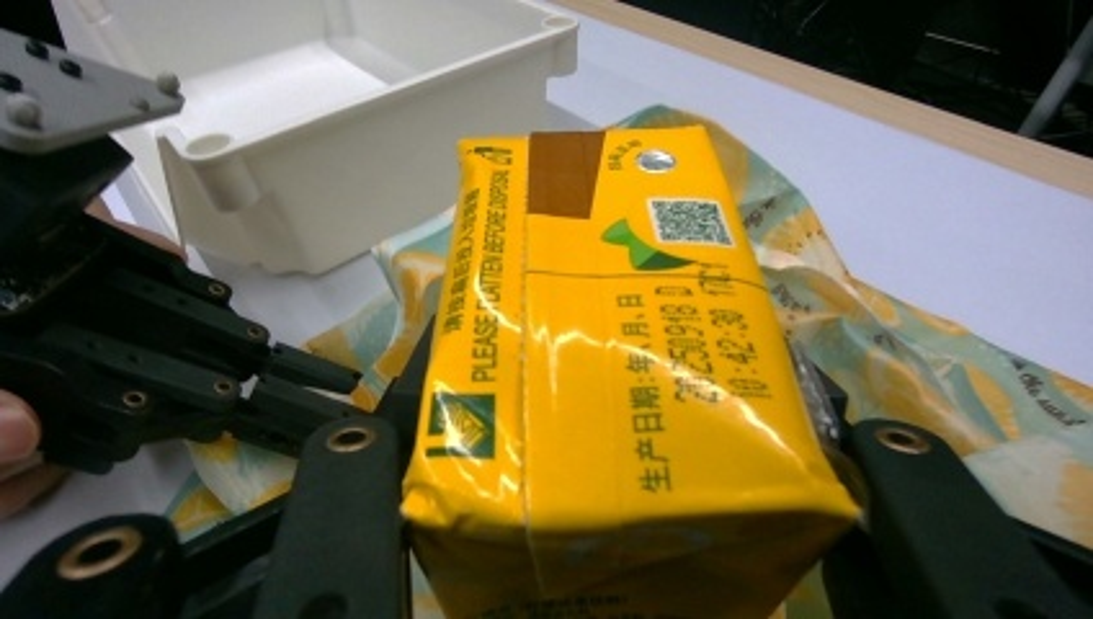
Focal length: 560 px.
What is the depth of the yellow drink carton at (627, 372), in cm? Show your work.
Real size ~ 4.9 cm
Endpoints: (426, 372), (795, 372)
Apparent size = 795 - 426 = 369 px
Distance = focal length * real size / apparent size = 560 * 4.9 / 369 = 7.4 cm
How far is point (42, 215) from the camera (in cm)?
13.0
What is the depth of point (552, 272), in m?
0.086
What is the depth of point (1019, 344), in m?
0.232
